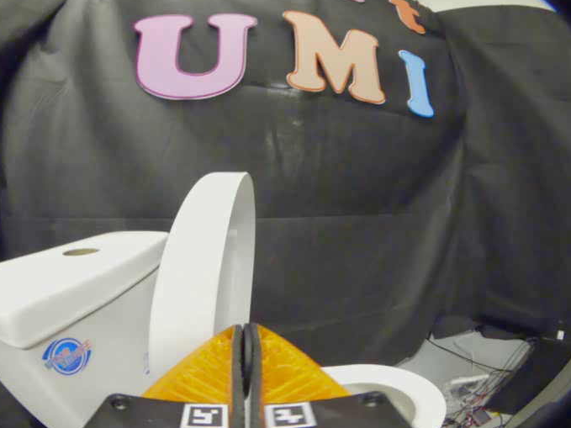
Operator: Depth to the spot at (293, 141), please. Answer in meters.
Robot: 0.651 m from the camera.
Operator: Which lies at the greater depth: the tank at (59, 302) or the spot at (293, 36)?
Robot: the spot at (293, 36)
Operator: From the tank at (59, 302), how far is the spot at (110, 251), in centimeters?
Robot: I'd say 13.5 cm.
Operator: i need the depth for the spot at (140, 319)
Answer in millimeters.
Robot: Around 254 mm.
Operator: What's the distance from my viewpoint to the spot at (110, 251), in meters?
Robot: Depth: 0.266 m.
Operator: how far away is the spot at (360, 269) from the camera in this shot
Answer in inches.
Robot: Its depth is about 30.9 in.
